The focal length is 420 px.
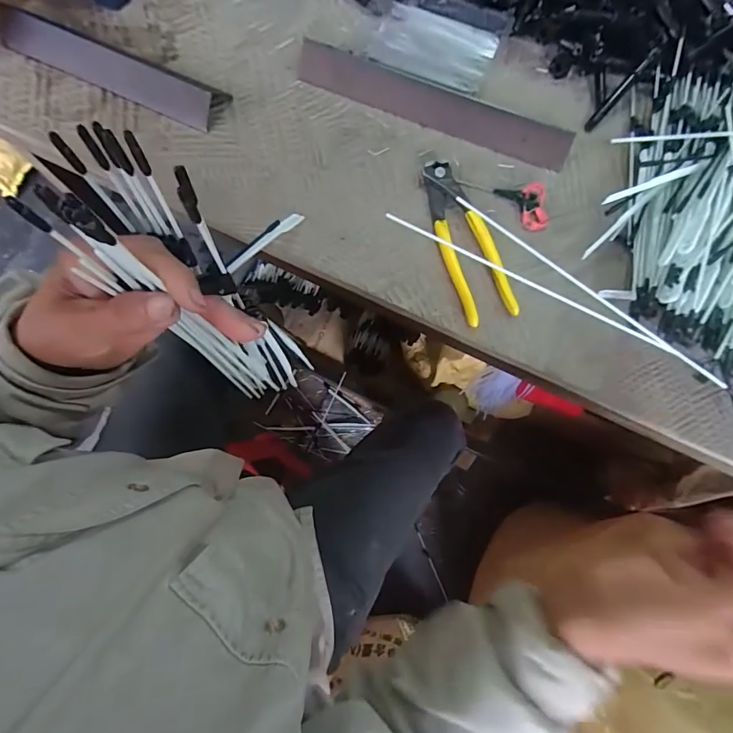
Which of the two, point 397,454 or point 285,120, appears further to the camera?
point 397,454

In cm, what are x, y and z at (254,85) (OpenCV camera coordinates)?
(-11.6, -29.3, 45.3)

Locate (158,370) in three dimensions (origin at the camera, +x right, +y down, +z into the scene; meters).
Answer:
(-0.268, 0.006, 0.561)

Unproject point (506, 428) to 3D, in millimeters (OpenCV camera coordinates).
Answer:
(397, 175, 1171)

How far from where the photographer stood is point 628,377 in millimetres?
363

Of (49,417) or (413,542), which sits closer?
(49,417)

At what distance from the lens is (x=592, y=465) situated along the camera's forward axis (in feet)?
3.39

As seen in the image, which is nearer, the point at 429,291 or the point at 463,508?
the point at 429,291

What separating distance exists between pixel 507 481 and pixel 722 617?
38.40 inches

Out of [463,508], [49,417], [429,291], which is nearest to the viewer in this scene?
[49,417]

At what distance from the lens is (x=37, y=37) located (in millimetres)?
462

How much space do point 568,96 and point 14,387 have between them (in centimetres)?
55.7

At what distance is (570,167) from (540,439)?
843 millimetres

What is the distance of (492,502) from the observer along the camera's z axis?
1.15 meters

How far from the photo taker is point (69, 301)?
8.80 inches

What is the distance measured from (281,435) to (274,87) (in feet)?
2.80

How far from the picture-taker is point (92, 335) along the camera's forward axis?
0.726 feet

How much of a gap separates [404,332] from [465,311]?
0.59m

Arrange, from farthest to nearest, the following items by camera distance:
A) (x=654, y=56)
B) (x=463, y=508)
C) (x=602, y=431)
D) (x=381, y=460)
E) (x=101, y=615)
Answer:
(x=463, y=508), (x=602, y=431), (x=381, y=460), (x=654, y=56), (x=101, y=615)

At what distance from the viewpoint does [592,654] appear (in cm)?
24.2

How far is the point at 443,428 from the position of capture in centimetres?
58.5

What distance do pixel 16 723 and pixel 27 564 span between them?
0.201 ft

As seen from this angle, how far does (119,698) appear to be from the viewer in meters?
0.16
